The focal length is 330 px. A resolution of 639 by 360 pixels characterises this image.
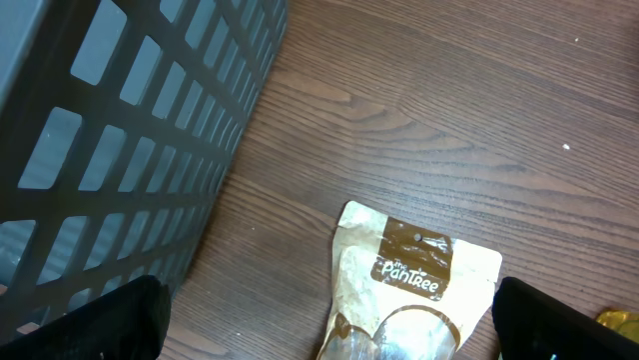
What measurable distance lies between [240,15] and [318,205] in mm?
184

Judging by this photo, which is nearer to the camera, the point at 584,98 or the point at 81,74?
the point at 81,74

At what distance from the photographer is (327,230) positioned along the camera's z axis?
0.32 meters

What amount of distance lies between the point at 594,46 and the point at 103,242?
1.469 ft

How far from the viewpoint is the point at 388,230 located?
0.32m

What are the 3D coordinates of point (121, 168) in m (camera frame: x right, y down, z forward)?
(-0.089, -0.006, 0.144)

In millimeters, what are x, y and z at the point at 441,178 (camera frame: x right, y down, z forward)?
(121, -2, 322)

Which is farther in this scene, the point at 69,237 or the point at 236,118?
the point at 236,118

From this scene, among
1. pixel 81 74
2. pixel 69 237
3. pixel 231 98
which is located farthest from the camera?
pixel 231 98

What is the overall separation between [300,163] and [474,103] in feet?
0.61

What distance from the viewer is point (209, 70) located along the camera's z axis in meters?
0.19

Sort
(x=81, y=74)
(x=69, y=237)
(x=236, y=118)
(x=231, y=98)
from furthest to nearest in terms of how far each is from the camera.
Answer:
(x=236, y=118)
(x=231, y=98)
(x=69, y=237)
(x=81, y=74)

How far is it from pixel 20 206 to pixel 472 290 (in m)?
0.32

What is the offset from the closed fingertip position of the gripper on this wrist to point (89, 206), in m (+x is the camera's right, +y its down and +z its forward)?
(-0.094, -0.023, 0.037)

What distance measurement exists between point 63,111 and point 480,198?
32.5 cm

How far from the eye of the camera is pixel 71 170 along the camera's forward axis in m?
0.12

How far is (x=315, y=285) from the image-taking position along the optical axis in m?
0.32

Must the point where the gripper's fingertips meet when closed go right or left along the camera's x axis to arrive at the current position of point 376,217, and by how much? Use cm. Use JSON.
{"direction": "right", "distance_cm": 5.7}

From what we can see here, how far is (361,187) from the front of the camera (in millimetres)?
326

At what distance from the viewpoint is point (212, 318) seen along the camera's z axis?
1.063ft

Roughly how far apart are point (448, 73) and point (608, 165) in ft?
0.59

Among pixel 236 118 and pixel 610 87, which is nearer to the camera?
pixel 236 118

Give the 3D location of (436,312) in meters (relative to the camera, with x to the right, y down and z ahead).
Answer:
(0.109, 0.122, 0.301)

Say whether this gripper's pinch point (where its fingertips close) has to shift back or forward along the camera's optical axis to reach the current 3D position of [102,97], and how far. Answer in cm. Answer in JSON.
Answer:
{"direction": "forward", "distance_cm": 2.1}

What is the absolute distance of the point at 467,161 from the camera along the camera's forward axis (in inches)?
12.67

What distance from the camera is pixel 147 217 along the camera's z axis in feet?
0.61

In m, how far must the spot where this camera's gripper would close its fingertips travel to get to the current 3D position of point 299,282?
0.24
